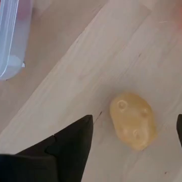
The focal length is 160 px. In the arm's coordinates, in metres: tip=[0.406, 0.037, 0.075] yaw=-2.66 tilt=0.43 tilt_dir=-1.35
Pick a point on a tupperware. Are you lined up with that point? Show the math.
Tupperware: at (4, 48)
Spot straight below the gripper: (121, 115)
Error right in the picture ≈ -0.088 m
Error up in the picture ≈ 0.050 m
Picture right, in the arm's axes = (cos(yaw), sin(yaw)) = (cos(-2.66), sin(-2.66)) = (-0.886, -0.463)
Picture up, in the arm's axes = (-sin(yaw), cos(yaw)) = (0.463, -0.886)
Move = error right * picture right + error up * picture up = -0.088 * (-0.886, -0.463) + 0.050 * (0.463, -0.886) = (0.101, -0.004) m
New position = tip + move = (0.406, 0.037) + (0.101, -0.004) = (0.507, 0.033) m
Distance to move = sqrt(0.101^2 + (-0.004)^2) = 0.101 m
Lined up (within 0.02 m)? 0.101 >= 0.02, so no
